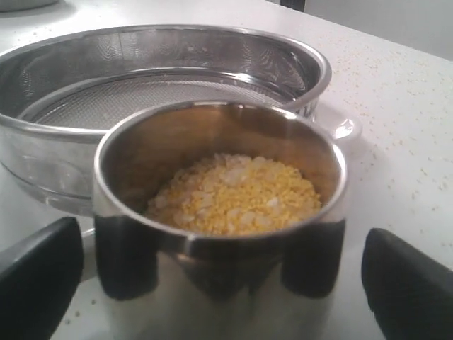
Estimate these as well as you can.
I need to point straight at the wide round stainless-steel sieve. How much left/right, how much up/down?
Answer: Translate 12.4 centimeters left and 2.5 centimeters up.
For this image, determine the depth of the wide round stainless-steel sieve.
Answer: It's 28.6 centimeters away.
